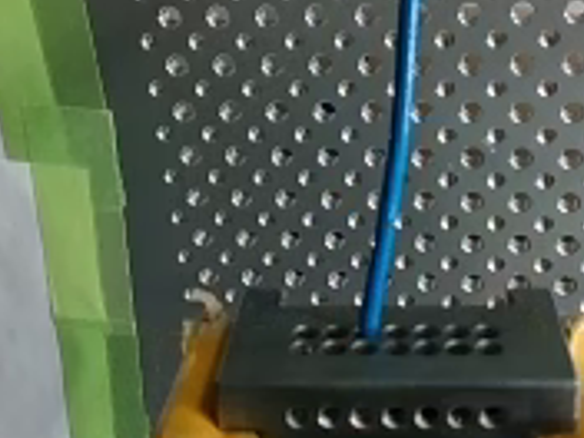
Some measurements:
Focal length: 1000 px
what's the real distance the point at column 8, row 111 to the point at column 71, row 174
Use cm. Leave out the unit.
=> 3.7
what's the real distance the point at column 217, row 300 to the point at column 472, row 21
Use cm. Leave out the unit.
=> 17.4
what's the real distance the point at column 333, row 54 to the point at column 38, row 111
Use cm. Leave out the unit.
=> 13.2
Camera distance of the point at column 217, row 300? Use cm. Leave out the unit.
=> 46.3
The point at column 71, row 174 — depth? Use cm. Leave out the unit.
=> 45.0
